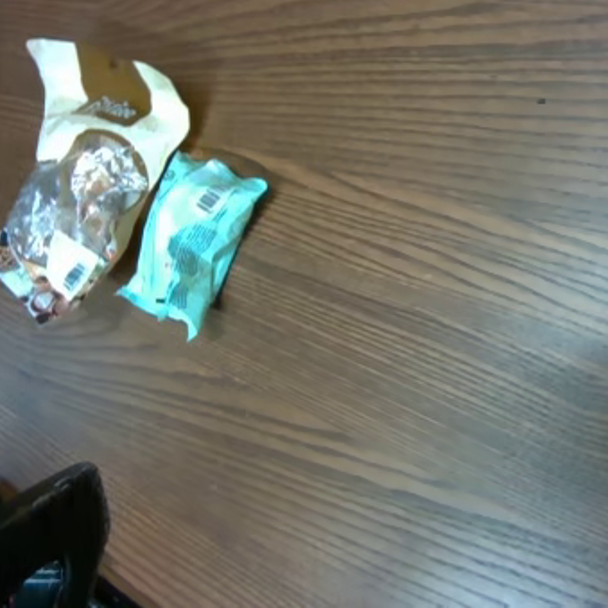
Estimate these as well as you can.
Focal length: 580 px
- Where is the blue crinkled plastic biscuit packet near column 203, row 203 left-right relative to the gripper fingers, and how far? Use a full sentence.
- To line the gripper up with the blue crinkled plastic biscuit packet near column 203, row 203, it needs to move 126 mm to the left.
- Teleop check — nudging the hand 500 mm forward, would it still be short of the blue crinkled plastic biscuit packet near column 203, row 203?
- no
